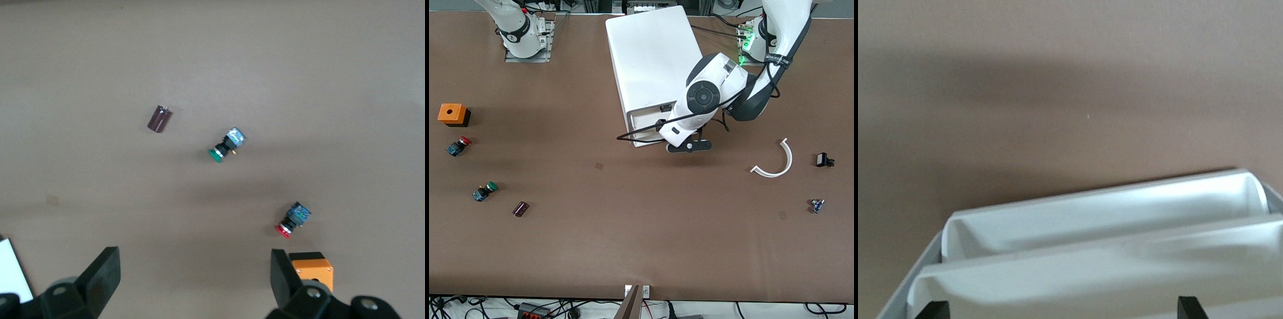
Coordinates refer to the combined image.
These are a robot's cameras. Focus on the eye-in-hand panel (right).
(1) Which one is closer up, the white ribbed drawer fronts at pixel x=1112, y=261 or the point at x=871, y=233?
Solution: white ribbed drawer fronts at pixel x=1112, y=261
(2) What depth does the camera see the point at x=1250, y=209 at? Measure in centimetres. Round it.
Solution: 29
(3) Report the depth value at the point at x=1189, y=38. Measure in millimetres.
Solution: 283
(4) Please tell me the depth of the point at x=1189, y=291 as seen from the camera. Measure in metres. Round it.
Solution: 0.25
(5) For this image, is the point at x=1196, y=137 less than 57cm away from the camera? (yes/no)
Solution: yes
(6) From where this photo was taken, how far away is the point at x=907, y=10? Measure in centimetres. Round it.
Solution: 28
